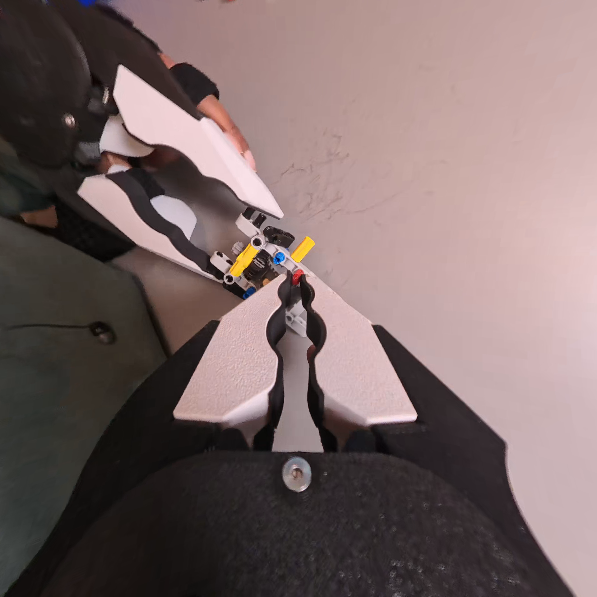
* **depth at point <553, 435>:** 128 mm
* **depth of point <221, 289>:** 226 mm
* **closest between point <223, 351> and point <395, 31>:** point <223, 351>
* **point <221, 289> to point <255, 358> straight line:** 159 mm
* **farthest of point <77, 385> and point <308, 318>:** point <77, 385>
